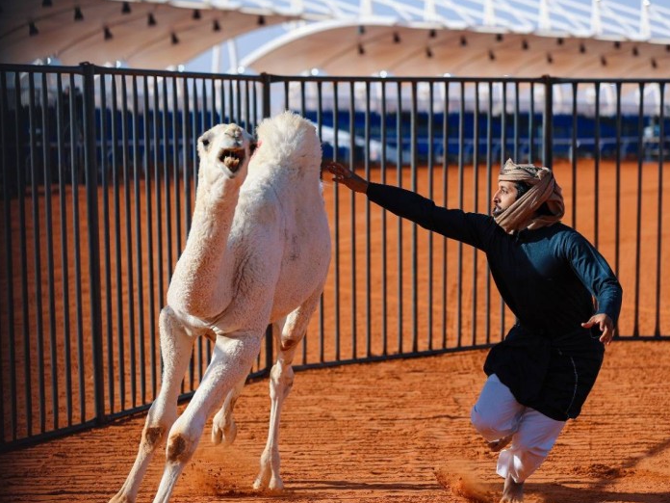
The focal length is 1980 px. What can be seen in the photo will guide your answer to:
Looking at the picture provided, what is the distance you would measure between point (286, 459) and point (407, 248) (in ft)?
74.6

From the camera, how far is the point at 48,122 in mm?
13728

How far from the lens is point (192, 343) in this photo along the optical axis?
31.9 ft

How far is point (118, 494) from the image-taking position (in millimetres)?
9390

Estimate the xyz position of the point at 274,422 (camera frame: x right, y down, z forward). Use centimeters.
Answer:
(-37, 105, 1210)

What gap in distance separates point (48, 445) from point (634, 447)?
4.03 metres

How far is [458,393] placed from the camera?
1673 centimetres

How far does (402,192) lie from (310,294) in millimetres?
1322

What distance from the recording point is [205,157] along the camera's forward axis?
8.34m

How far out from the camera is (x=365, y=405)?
52.4 feet

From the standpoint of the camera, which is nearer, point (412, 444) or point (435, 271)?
point (412, 444)

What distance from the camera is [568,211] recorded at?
144 feet

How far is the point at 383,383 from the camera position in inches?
693

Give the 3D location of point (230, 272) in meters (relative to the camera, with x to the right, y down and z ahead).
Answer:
(-0.50, 0.10, 9.39)

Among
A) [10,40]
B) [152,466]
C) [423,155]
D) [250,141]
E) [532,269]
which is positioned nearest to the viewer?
[250,141]

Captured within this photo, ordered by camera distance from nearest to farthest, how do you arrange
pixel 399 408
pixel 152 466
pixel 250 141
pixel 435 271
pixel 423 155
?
pixel 250 141 < pixel 152 466 < pixel 399 408 < pixel 435 271 < pixel 423 155

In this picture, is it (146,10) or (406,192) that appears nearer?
(406,192)

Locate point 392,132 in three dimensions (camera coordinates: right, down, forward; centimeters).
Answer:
(206, -427, 7104)

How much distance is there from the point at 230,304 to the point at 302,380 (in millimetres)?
8357

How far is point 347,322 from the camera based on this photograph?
23.4 metres

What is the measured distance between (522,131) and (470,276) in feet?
143

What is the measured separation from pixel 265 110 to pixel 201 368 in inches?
122

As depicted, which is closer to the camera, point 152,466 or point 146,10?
point 152,466
